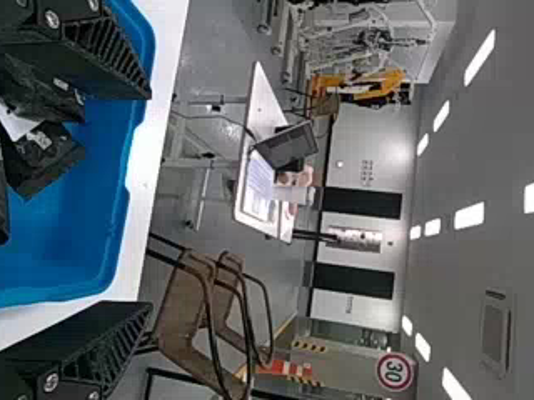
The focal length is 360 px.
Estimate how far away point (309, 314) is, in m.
9.445
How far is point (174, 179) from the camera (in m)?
2.219
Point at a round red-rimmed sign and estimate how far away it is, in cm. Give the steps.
Pixel: (394, 364)
Edge pixels: (376, 372), (413, 372)
Span in the image = 413 - 376 = 37 px
True span ≈ 45.0 cm
Depth = focal length · true span / span in the image = 360 · 45.0 / 37 = 437.8 cm
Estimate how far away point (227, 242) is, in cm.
336.2
